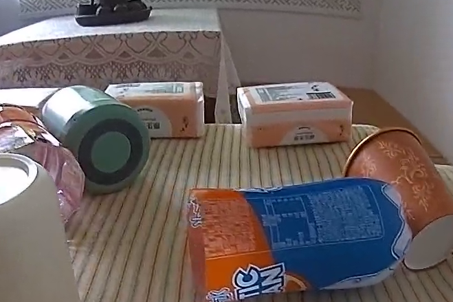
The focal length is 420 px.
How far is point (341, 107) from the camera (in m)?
0.40
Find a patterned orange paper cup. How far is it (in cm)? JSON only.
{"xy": [394, 156], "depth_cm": 26.4}
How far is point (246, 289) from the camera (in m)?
0.22
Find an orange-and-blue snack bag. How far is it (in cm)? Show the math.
Pixel: (328, 234)
Edge pixels: (295, 185), (303, 290)
Apparent span = √((303 - 295)² + (290 - 185)²) = 105 px
Real span ≈ 5.8 cm
Distance from the camera = focal length × real span / apparent span = 420 × 5.8 / 105 = 23.2 cm
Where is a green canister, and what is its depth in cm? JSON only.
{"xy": [103, 131], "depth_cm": 32.8}
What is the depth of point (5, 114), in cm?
29.8
